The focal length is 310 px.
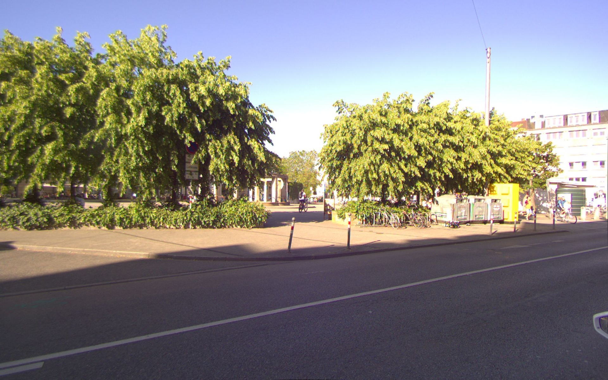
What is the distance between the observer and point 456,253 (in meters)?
8.46

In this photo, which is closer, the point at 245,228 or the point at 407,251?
the point at 407,251

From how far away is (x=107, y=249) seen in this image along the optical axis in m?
8.32

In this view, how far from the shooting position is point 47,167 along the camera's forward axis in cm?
1162

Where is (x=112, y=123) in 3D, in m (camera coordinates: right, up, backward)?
(-7.45, 2.54, -11.97)

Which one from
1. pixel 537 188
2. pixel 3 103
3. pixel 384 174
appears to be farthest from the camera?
pixel 537 188

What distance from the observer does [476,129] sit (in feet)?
63.6

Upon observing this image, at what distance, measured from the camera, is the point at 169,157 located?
41.5 feet

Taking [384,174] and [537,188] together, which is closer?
[384,174]

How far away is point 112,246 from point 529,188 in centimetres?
3590

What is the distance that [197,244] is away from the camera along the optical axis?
368 inches

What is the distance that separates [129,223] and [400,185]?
1273 centimetres

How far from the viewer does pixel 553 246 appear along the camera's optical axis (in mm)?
9910

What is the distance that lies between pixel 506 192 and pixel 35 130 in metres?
24.0

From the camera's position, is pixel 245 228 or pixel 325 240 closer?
pixel 325 240

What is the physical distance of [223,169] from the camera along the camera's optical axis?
13710 millimetres

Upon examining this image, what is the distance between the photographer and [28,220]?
38.8ft

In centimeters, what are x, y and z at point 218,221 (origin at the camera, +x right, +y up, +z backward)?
(-388, -126, -1386)

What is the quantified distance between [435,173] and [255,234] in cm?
1096

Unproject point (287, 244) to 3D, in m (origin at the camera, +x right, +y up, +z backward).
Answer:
(-0.51, -1.38, -8.57)

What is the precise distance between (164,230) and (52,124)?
534cm

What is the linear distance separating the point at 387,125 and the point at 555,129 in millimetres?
71277

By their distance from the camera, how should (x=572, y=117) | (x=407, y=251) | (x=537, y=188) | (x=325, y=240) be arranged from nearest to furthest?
(x=407, y=251) < (x=325, y=240) < (x=537, y=188) < (x=572, y=117)
